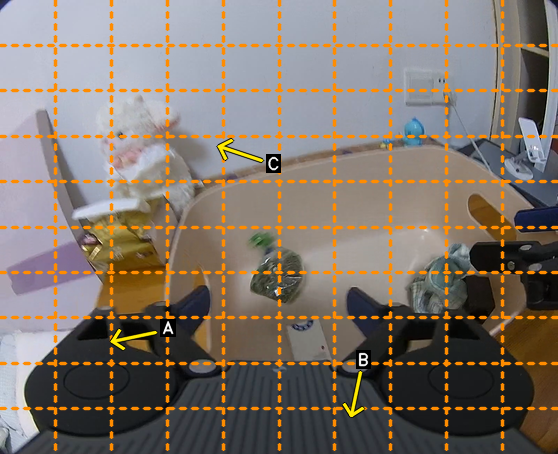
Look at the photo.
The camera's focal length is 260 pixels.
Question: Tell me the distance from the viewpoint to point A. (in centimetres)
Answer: 6.2 cm

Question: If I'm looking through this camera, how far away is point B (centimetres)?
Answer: 4.2 cm

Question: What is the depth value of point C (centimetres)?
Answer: 49.4 cm

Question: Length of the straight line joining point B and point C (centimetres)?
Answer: 51.3 cm

